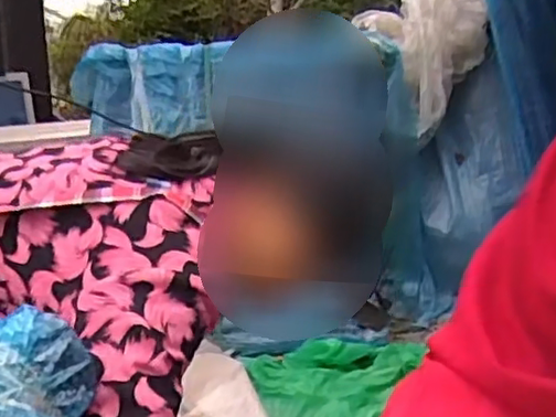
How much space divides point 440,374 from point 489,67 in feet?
7.10

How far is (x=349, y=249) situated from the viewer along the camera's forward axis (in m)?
0.87

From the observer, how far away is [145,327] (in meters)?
0.73

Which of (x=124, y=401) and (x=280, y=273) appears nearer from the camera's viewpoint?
(x=124, y=401)

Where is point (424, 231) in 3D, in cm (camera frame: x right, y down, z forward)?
(48.3, 7.5, 224.7)

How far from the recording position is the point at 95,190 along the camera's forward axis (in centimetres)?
83.9

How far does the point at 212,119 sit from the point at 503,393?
1878 millimetres

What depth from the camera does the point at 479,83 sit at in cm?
228.9

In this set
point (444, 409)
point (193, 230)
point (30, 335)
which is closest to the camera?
point (444, 409)

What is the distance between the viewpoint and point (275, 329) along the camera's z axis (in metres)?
0.90

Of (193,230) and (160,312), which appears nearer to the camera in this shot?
(160,312)

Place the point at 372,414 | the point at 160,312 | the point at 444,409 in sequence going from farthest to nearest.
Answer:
1. the point at 372,414
2. the point at 160,312
3. the point at 444,409

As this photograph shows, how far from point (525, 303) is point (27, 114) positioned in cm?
256.5

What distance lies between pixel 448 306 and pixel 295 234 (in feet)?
5.00

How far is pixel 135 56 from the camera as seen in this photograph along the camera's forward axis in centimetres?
203.3

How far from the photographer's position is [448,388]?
11.86 inches

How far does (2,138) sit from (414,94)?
52.16 inches

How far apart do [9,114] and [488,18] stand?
1790 millimetres

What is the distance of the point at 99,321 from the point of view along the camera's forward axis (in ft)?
2.49

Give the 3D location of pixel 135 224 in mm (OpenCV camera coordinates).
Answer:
(-162, 18, 808)

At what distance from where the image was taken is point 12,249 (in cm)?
81.4

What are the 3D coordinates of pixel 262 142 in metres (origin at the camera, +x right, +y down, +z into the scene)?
(-0.046, -0.198, 2.083)

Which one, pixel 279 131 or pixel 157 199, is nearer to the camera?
pixel 157 199
